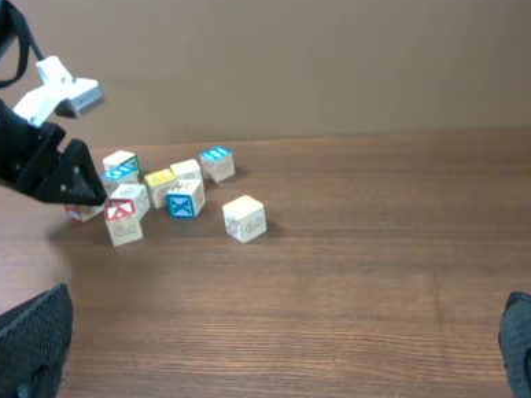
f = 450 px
[request] Facing the lens head-on, would the bird cube at column 185, row 196 be off to your right or left? Answer in JSON.
[reply] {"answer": "right"}
[request] Which of the image's two halves, right or left, should you print if you want the pale cube at column 185, row 169 out of the print? Answer in JSON.
[reply] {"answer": "right"}
